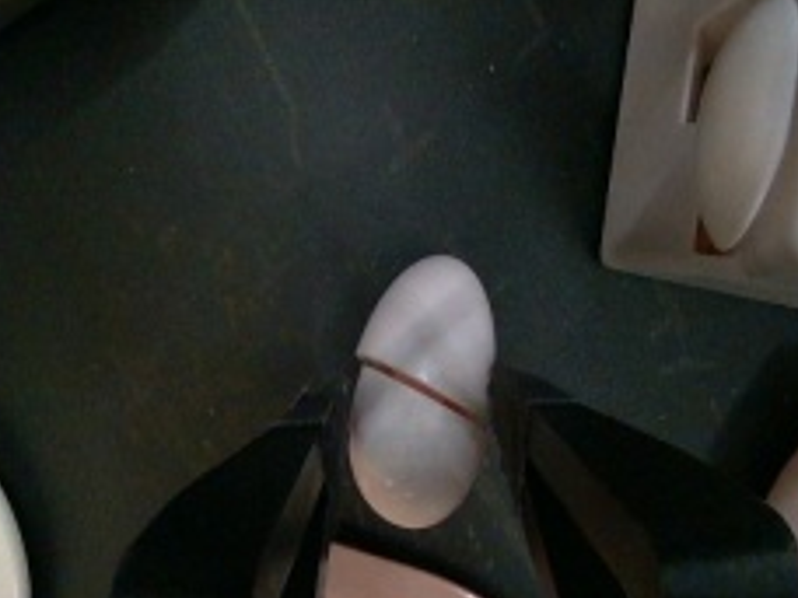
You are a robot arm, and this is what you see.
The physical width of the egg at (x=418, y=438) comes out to 34 mm.
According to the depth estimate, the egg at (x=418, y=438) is 140 mm from the camera.
